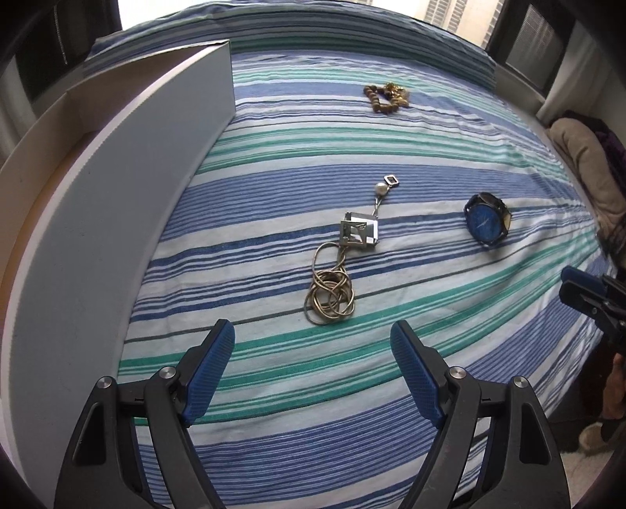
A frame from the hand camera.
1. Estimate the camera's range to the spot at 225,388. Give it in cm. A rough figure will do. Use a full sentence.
The spot at 225,388 is at a depth of 13 centimetres.
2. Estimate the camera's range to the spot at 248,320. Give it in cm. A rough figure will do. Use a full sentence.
The spot at 248,320 is at a depth of 15 centimetres.
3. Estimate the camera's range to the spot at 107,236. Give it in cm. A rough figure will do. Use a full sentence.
The spot at 107,236 is at a depth of 11 centimetres.
